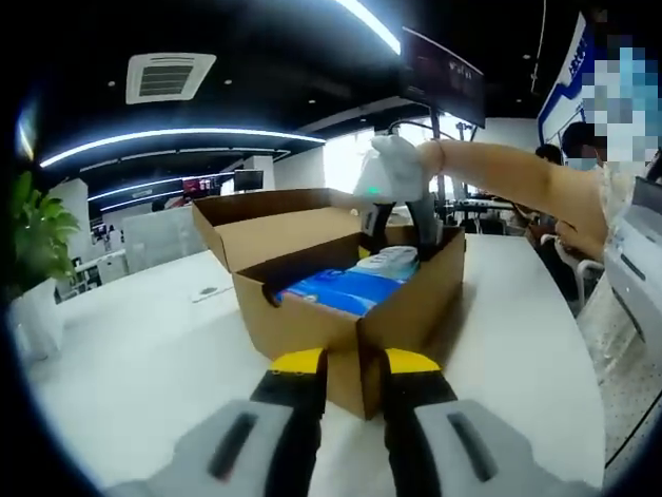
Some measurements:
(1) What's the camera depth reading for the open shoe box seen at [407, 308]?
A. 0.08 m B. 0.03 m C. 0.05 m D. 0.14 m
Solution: D
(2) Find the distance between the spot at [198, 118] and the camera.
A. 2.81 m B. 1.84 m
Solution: A
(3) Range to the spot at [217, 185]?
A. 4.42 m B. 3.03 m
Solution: B
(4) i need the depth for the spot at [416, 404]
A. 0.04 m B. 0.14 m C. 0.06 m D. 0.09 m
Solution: C
